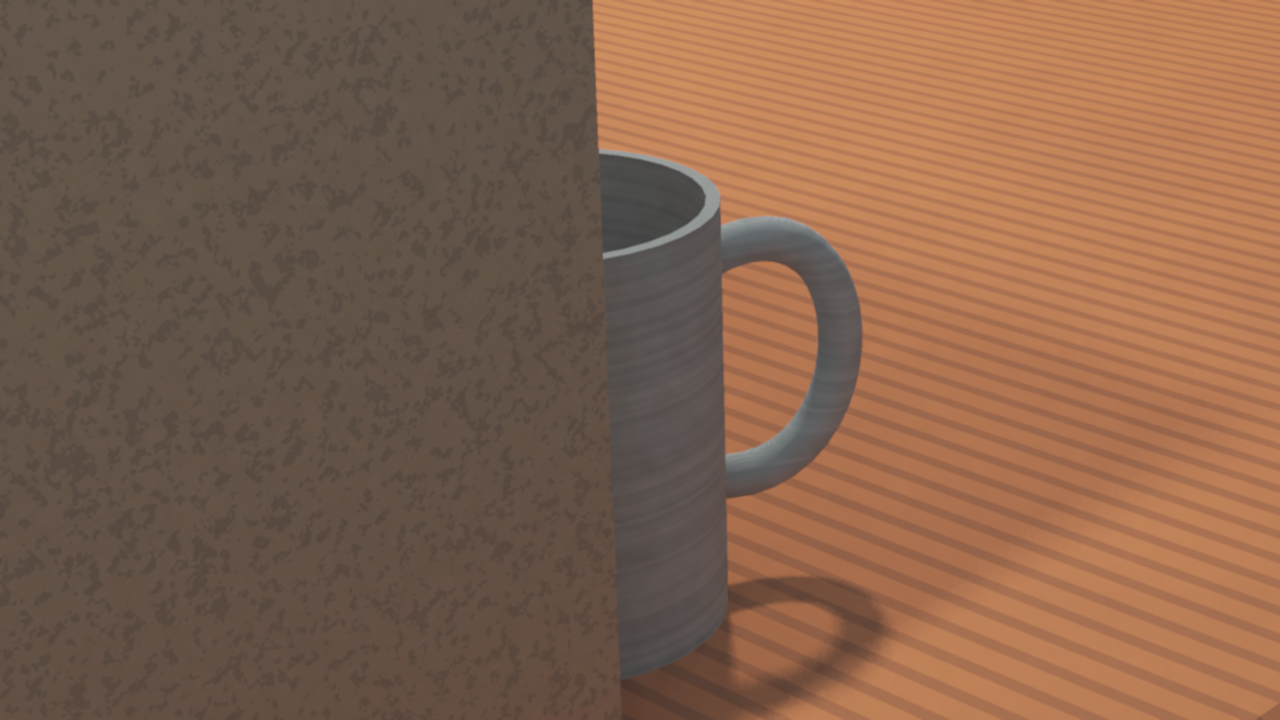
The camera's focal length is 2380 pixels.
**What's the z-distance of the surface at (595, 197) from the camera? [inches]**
about 15.9 inches

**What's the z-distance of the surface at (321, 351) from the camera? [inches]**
about 14.9 inches

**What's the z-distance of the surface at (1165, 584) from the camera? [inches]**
about 20.8 inches

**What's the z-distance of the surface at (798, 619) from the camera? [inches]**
about 20.4 inches

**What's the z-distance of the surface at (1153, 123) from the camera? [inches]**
about 33.5 inches

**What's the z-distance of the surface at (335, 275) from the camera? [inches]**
about 14.8 inches

